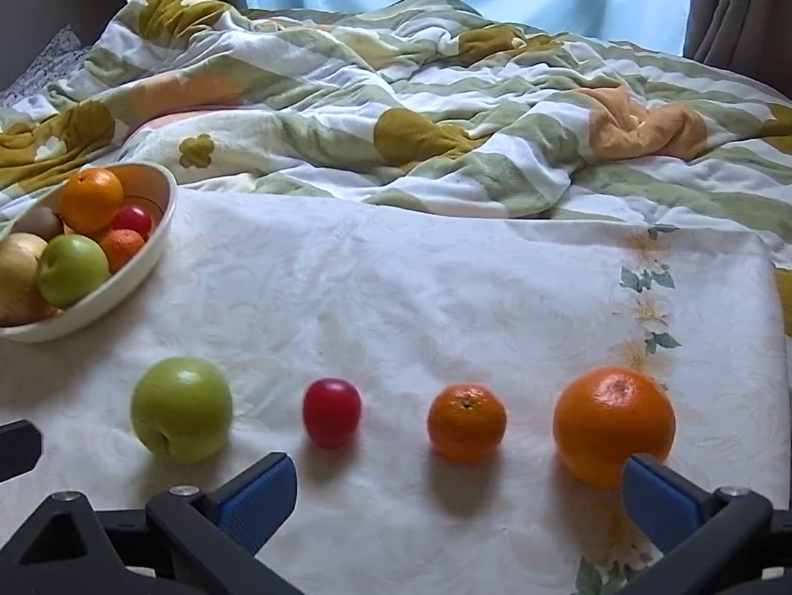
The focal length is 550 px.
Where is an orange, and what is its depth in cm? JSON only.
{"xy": [614, 413], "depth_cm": 22.2}
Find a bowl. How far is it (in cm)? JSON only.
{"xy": [147, 186], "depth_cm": 38.7}
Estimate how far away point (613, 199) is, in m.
0.703
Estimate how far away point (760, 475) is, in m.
0.226
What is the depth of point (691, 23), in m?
1.092
